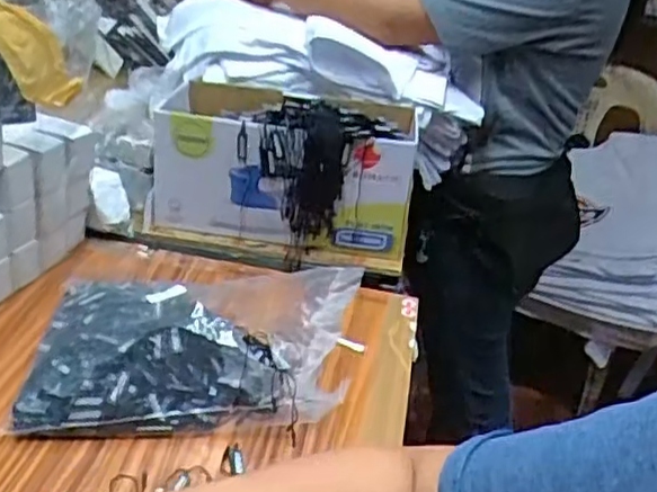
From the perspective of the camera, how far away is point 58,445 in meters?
0.571

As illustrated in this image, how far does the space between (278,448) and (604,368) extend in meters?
1.616

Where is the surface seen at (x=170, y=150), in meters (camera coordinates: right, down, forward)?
(-0.167, -0.101, 0.811)

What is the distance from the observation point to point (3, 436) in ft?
1.843

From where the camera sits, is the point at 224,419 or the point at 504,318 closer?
the point at 224,419

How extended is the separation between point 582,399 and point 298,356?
157.2 centimetres

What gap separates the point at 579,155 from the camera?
1.931 meters

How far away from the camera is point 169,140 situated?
0.805m

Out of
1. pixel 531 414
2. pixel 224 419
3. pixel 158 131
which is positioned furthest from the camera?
pixel 531 414

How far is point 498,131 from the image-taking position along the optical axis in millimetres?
1055

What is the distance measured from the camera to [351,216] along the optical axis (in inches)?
32.22

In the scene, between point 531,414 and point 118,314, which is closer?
point 118,314

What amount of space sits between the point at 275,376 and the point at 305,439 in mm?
55

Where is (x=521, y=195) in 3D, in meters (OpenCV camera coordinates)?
(0.280, -0.074, 1.120)

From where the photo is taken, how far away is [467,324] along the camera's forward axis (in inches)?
47.58

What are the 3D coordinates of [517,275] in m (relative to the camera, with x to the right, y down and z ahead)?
(0.289, 0.045, 1.176)

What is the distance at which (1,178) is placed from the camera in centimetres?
67.0

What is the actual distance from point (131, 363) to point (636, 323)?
5.026ft

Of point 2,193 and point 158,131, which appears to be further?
point 158,131

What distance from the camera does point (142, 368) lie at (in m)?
0.596

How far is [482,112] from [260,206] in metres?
0.372

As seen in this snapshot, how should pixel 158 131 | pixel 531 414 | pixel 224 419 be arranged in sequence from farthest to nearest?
1. pixel 531 414
2. pixel 158 131
3. pixel 224 419

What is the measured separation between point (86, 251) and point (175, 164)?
0.129m
